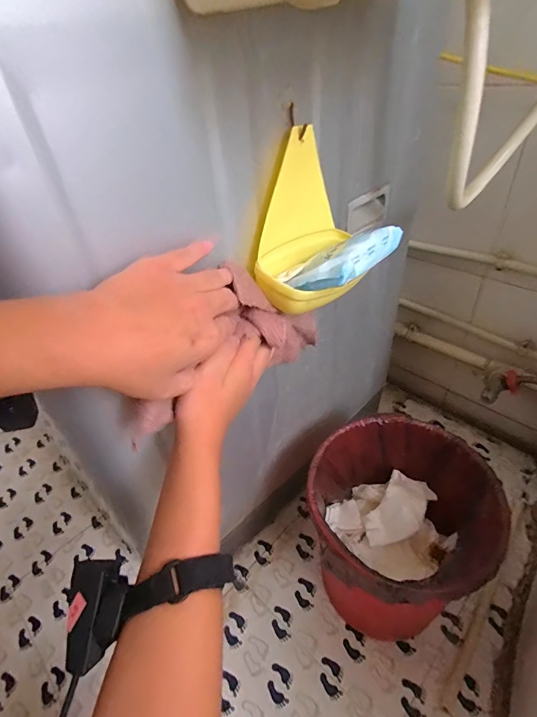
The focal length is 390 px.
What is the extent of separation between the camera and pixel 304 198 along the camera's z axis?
0.396m

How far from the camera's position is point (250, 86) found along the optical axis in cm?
30.6

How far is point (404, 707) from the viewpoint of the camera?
53.4cm

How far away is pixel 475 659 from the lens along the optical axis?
559 mm

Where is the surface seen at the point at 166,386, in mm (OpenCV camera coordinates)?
(-76, 21, 290)

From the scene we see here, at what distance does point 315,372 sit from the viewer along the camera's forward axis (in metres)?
0.578

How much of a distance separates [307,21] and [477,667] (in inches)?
31.30

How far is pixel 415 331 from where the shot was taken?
84.8 cm

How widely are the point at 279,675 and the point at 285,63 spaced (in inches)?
29.51

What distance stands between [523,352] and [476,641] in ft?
1.581

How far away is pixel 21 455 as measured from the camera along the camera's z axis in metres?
0.914

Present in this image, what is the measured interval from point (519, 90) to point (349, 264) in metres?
0.414

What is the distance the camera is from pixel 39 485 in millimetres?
843

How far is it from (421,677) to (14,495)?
82.8cm

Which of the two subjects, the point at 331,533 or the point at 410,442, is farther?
the point at 410,442

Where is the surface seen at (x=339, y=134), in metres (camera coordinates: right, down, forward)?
(0.074, -0.235, 0.404)

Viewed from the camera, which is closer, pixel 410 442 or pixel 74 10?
pixel 74 10

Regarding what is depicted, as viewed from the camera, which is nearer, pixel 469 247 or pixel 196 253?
pixel 196 253

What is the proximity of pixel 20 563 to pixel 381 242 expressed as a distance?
2.716 ft

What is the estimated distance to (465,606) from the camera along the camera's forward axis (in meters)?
0.614

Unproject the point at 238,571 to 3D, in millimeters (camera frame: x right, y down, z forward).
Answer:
(-53, 373, 679)

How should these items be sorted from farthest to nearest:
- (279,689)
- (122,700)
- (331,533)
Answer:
(279,689)
(331,533)
(122,700)

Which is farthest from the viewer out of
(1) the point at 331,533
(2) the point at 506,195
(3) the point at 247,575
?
(3) the point at 247,575
